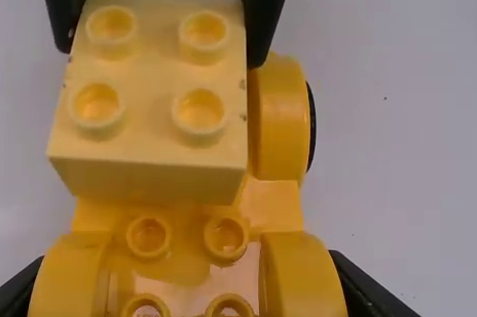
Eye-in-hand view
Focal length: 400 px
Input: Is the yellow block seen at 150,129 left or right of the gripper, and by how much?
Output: 0.6 centimetres left.
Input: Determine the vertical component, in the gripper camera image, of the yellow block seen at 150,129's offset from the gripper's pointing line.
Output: 4.3 centimetres up.
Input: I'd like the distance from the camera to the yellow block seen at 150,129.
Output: 6.9 centimetres.
